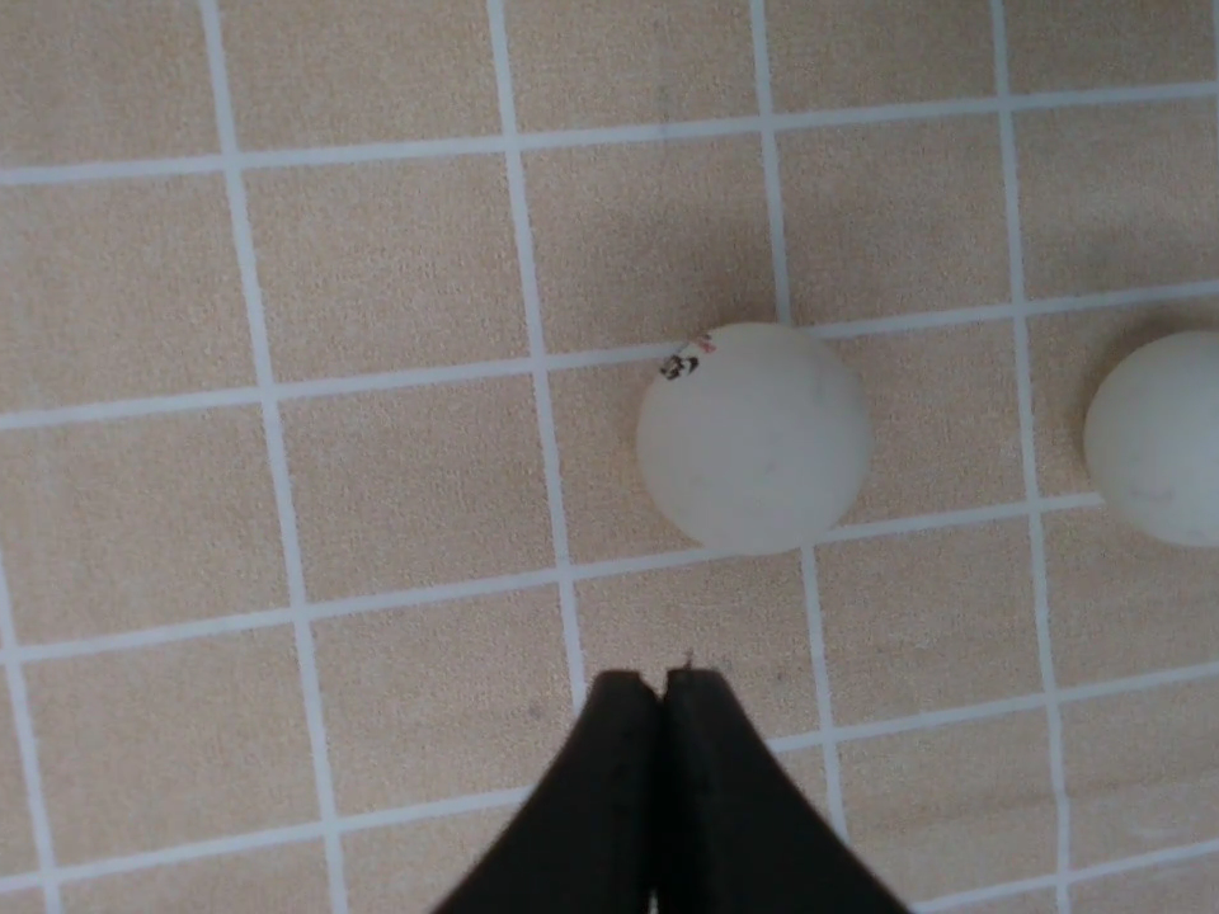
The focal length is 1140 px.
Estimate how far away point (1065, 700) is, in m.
0.232
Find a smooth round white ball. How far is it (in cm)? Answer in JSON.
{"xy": [752, 427], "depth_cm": 17.8}
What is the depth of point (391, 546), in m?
0.204
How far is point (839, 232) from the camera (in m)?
0.215
